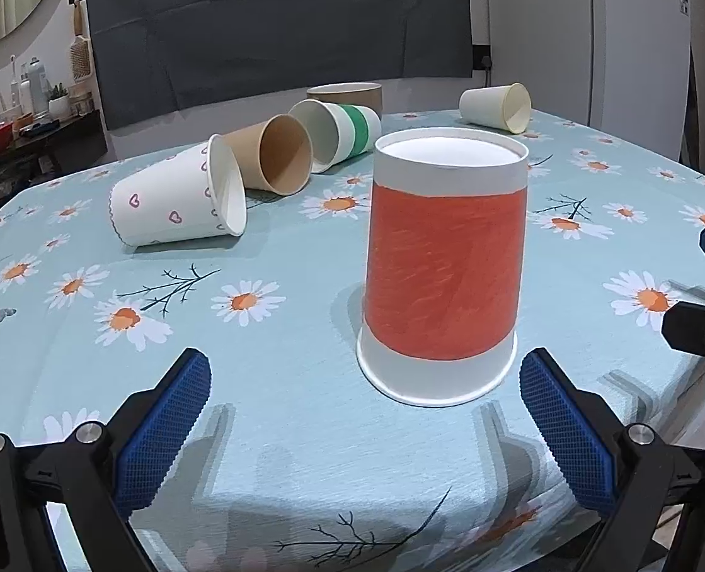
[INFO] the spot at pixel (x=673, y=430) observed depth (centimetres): 14.3
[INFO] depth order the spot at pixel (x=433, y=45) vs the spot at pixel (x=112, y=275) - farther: spot at pixel (x=433, y=45)
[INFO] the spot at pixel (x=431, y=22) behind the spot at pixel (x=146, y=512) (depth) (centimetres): 86.2
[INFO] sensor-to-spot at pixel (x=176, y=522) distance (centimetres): 10.5
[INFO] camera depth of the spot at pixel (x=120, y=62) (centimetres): 82.0
